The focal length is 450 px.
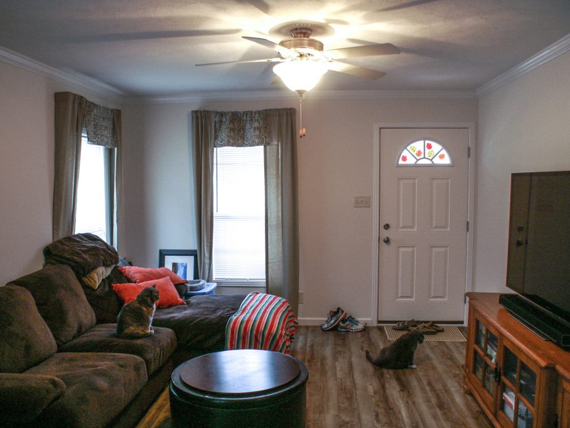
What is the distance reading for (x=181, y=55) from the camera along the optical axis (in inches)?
127

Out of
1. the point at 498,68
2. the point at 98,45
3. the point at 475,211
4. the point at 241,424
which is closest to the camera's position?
the point at 241,424

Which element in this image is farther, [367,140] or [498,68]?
[367,140]

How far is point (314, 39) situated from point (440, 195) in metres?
2.65

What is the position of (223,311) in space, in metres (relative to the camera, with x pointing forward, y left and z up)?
(3.56, 0.49, -0.77)

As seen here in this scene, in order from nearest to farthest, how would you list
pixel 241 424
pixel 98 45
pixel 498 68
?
pixel 241 424, pixel 98 45, pixel 498 68

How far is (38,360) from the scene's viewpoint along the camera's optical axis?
2.60 m

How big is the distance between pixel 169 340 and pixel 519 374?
86.4 inches

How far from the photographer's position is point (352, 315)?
4.75 meters

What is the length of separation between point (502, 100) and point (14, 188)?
400 cm

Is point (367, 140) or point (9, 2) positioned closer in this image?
point (9, 2)

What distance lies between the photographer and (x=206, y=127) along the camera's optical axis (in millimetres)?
4615

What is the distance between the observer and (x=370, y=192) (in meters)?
4.66

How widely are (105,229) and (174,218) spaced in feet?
2.34

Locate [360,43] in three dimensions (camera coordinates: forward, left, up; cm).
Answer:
(294, -49, 111)

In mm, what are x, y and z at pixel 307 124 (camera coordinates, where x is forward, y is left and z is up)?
(4648, -230, 931)

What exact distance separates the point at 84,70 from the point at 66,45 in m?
0.69

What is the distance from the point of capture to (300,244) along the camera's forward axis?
4.71 meters

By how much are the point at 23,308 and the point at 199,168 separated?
92.8 inches

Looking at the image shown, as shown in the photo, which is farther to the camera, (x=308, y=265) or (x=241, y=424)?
(x=308, y=265)

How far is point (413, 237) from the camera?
15.3 ft

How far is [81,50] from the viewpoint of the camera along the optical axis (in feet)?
10.1

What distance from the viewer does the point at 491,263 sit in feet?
13.7
